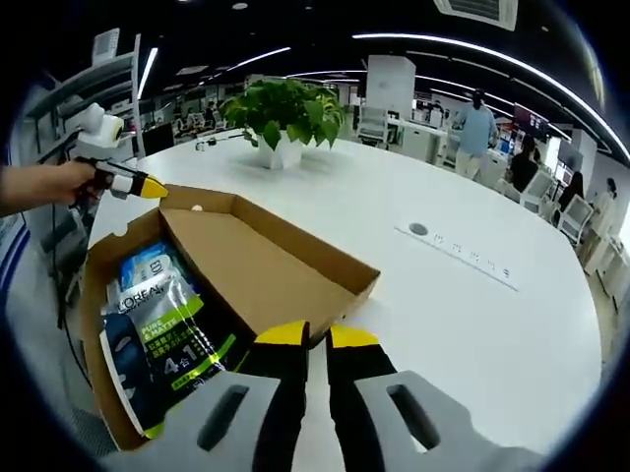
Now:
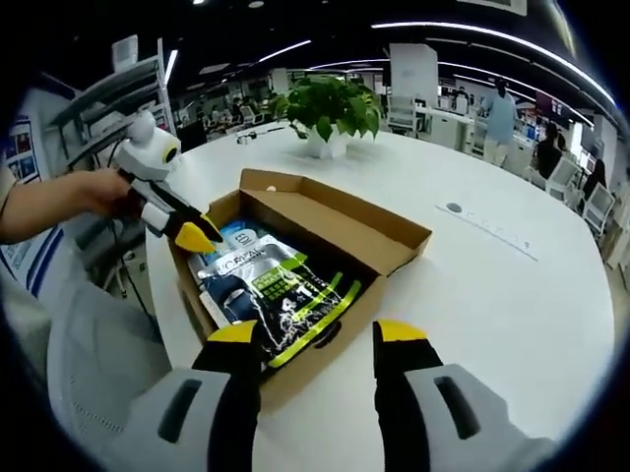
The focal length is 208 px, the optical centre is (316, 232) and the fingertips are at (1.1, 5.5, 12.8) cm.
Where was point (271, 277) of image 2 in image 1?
[160, 326]
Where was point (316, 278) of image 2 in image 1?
[205, 338]
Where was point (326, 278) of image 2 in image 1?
[215, 340]
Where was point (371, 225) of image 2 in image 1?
[305, 260]
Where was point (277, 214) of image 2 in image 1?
[182, 246]
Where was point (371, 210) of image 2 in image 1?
[306, 242]
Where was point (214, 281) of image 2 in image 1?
[110, 321]
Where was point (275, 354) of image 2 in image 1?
[151, 424]
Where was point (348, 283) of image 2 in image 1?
[241, 352]
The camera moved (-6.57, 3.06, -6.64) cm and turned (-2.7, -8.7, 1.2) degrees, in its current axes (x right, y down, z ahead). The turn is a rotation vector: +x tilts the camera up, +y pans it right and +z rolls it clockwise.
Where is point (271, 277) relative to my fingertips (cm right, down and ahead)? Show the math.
Same point in image 1: (160, 326)
Lens distortion: too large to triangulate
Depth by eye ≈ 22.2 cm
Right of the camera ≈ -4.9 cm
Down from the camera ≈ 5.0 cm
Offset = (right, down, depth) − fingertips = (-4.9, 5.0, 22.2) − (1.1, 5.5, 12.8) = (-6.0, -0.5, 9.4) cm
Between the fingers? no
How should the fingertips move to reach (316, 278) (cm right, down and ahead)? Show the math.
Same point in image 1: (205, 338)
Lens distortion: too large to triangulate
Depth by eye ≈ 21.7 cm
Right of the camera = (x − centre x) × depth ÷ focal length = (316 − 316) × 21.7 ÷ 208 = 0.0 cm
Down from the camera = (y − centre y) × depth ÷ focal length = (278 − 232) × 21.7 ÷ 208 = 4.8 cm
Offset = (right, down, depth) − fingertips = (0.0, 4.8, 21.7) − (1.1, 5.5, 12.8) = (-1.1, -0.7, 8.9) cm
Between the fingers? no
